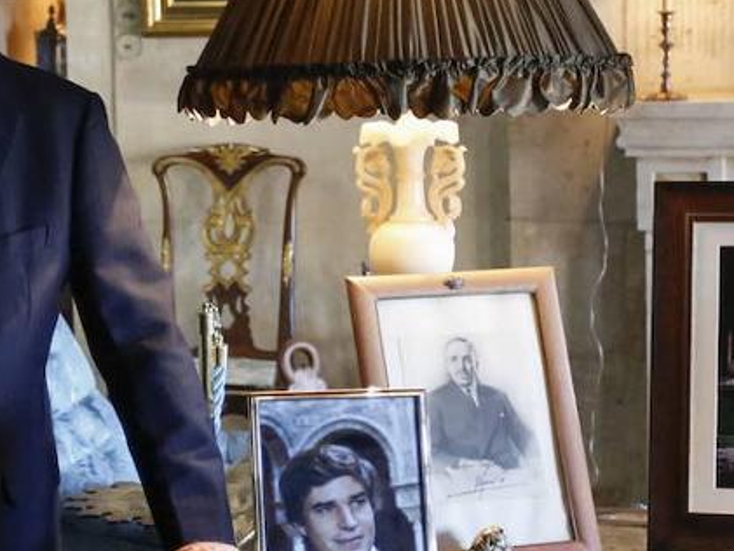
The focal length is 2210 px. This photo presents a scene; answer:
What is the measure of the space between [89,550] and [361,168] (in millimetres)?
2476

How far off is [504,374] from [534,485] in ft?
0.45

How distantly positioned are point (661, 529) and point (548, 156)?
5.04 meters

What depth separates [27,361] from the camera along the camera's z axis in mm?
2611

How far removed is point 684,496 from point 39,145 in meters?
0.88

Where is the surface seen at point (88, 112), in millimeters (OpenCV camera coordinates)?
(-344, -201, 2715)

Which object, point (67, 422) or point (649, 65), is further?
point (649, 65)

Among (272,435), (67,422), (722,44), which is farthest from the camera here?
(722,44)

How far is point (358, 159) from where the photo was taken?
2998 millimetres

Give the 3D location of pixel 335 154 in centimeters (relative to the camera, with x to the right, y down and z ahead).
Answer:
(-11, -43, 788)

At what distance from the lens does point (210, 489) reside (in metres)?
2.64

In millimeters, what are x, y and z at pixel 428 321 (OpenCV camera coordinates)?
(73, 56, 2682)

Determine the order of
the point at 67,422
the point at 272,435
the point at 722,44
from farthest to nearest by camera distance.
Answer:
the point at 722,44, the point at 67,422, the point at 272,435

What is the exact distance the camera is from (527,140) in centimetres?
766

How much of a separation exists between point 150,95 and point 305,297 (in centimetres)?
93

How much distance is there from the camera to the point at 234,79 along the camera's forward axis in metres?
2.68

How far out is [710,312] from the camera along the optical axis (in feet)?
8.73

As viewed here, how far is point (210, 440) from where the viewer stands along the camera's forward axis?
2.65 m

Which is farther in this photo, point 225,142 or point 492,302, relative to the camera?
point 225,142

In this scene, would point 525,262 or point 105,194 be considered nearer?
point 105,194

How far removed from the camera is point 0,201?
259 centimetres

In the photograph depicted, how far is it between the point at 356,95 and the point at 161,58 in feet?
18.0

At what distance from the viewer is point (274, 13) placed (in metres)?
2.68
